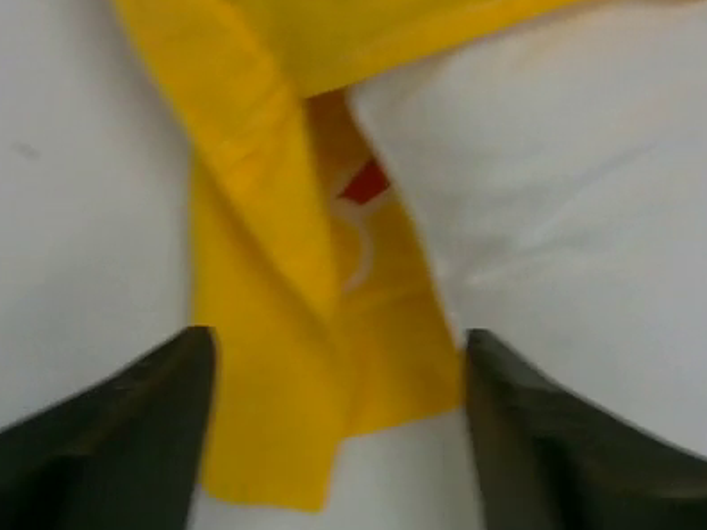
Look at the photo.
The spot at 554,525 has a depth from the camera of 7.6 centimeters.
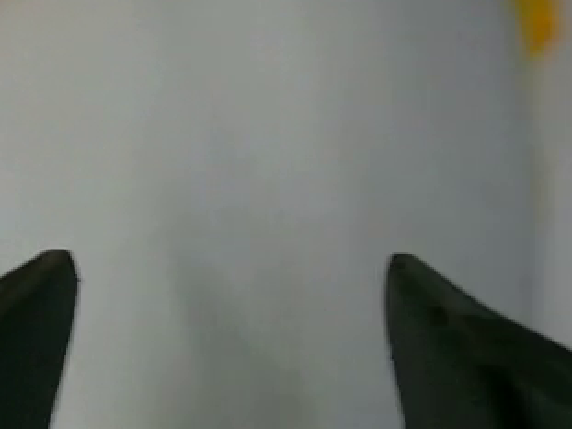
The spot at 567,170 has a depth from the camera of 30.2 centimeters.
